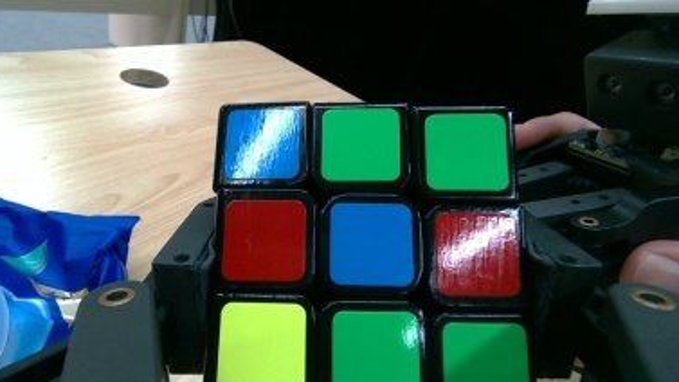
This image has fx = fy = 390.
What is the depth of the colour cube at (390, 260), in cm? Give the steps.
Actual size ≈ 5.9 cm
Edge pixels: (217, 255), (520, 265)
Size in pixels = √((520 − 217)² + (265 − 255)²) = 303 px
Depth = focal length × actual size ÷ size in pixels = 390 × 5.9 ÷ 303 = 7.6 cm
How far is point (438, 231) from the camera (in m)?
0.08
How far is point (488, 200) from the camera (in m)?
0.08
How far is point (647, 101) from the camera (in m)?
0.13
